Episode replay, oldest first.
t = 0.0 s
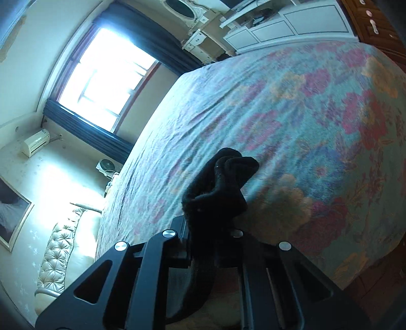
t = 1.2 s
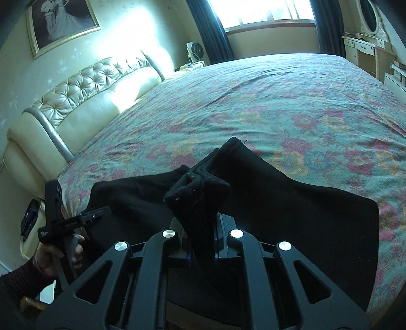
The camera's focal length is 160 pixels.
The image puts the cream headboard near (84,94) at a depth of 86.9 cm.
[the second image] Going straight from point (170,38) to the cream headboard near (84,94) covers 189.9 cm.
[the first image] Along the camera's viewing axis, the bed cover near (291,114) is 20.2 cm out.
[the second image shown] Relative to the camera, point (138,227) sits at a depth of 23.9 cm.
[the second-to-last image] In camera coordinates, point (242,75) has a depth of 39.5 cm.
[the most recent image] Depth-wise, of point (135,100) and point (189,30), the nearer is point (135,100).
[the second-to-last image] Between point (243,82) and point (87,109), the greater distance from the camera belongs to point (87,109).
